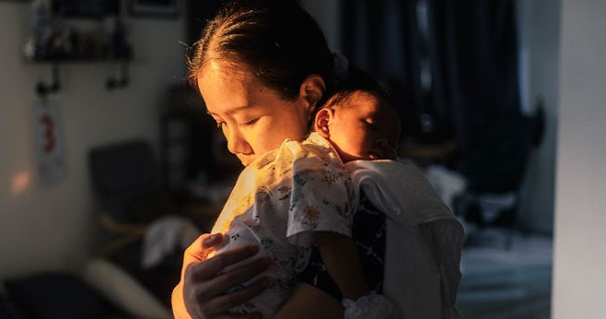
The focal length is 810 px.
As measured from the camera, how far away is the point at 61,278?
13.6 feet

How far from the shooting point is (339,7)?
7277 mm

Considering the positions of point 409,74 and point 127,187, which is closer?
point 127,187

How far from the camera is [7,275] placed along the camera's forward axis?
4080mm

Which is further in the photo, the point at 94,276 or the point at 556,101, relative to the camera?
the point at 556,101

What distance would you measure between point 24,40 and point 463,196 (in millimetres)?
3709

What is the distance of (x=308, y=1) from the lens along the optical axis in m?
7.21

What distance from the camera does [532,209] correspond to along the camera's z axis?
7129 mm

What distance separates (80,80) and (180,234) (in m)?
1.05

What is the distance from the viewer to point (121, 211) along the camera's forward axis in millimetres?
4812

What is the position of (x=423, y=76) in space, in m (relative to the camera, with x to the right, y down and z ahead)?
(1.09, -0.75, 7.42)

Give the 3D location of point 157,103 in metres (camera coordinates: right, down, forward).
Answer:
(-0.97, -0.37, 5.43)

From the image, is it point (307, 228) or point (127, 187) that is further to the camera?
point (127, 187)

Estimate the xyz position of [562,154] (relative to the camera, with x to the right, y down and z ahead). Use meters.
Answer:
(0.88, -0.02, 2.78)

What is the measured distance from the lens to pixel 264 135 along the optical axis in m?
1.07

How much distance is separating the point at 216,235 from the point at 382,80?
6176 millimetres

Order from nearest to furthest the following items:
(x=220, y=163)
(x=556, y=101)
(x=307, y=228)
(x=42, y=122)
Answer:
(x=307, y=228) → (x=42, y=122) → (x=220, y=163) → (x=556, y=101)

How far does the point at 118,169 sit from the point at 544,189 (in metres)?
3.86

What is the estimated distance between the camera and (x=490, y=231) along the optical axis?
694 cm

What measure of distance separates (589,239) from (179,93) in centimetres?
321

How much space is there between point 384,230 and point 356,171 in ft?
0.27

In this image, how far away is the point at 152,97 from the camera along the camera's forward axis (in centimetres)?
536

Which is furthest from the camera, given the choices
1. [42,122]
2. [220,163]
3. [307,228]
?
[220,163]
